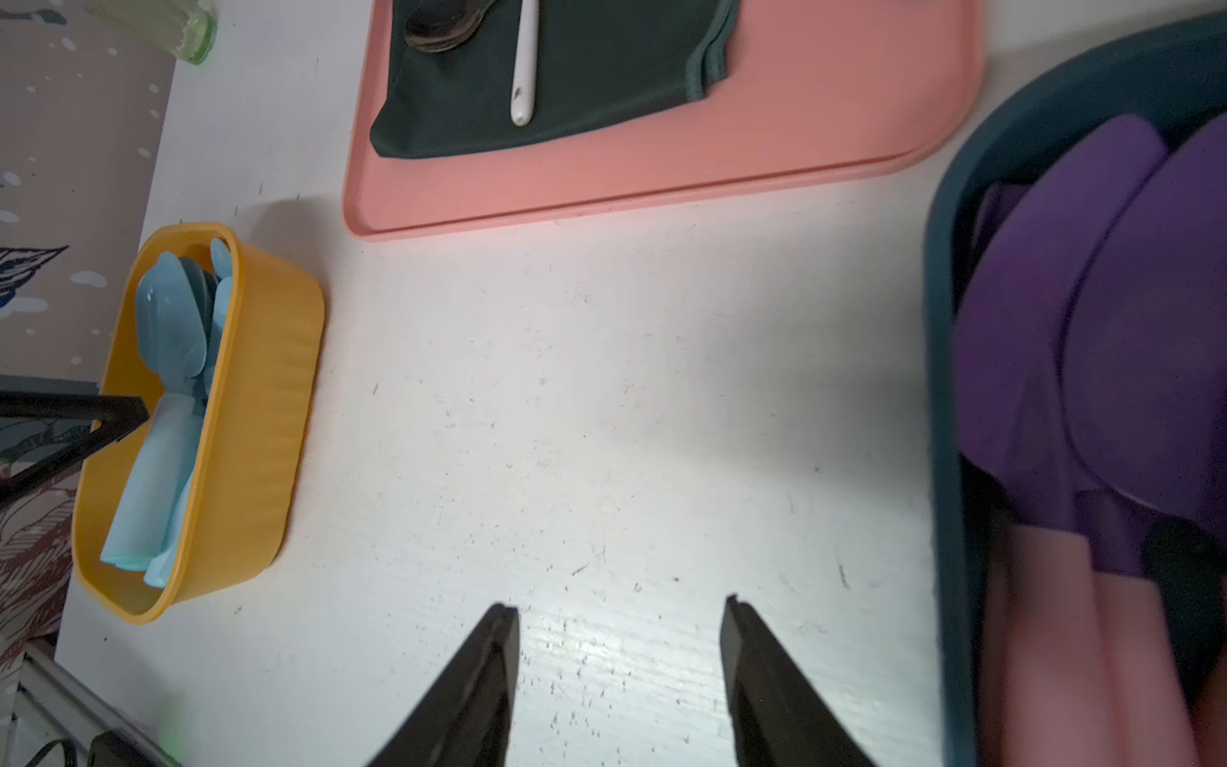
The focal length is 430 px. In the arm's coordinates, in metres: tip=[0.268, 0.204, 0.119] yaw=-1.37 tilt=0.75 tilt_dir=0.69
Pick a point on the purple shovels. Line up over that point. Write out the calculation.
Purple shovels: pixel (1095, 299)
Where the gripper would land: (715, 542)
Error right in the image ≈ 0.123 m
Error up in the image ≈ 0.080 m
Image right, in the arm's axes = (cos(yaw), sin(yaw)) = (cos(-1.37), sin(-1.37)) = (0.199, -0.980)
Image up, in the arm's axes = (-sin(yaw), cos(yaw)) = (0.980, 0.199)
Move = error right × image right + error up × image up = 0.123 × (0.199, -0.980) + 0.080 × (0.980, 0.199) = (0.103, -0.105) m
Target = tip + move = (0.268, 0.204) + (0.103, -0.105) = (0.371, 0.099) m
Length of the move = √(0.103² + (-0.105)²) = 0.147 m
Lined up already (within 0.02 m)? 0.147 ≥ 0.02, so no
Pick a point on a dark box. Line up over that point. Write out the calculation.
Dark box: pixel (943, 333)
Where the gripper would land: (715, 542)
Error right in the image ≈ 0.076 m
Error up in the image ≈ 0.065 m
Image right, in the arm's axes = (cos(yaw), sin(yaw)) = (cos(-1.37), sin(-1.37)) = (0.199, -0.980)
Image up, in the arm's axes = (-sin(yaw), cos(yaw)) = (0.980, 0.199)
Move = error right × image right + error up × image up = 0.076 × (0.199, -0.980) + 0.065 × (0.980, 0.199) = (0.079, -0.062) m
Target = tip + move = (0.268, 0.204) + (0.079, -0.062) = (0.347, 0.142) m
Length of the move = √(0.079² + (-0.062)²) = 0.100 m
Lined up already (within 0.02 m)? 0.100 ≥ 0.02, so no
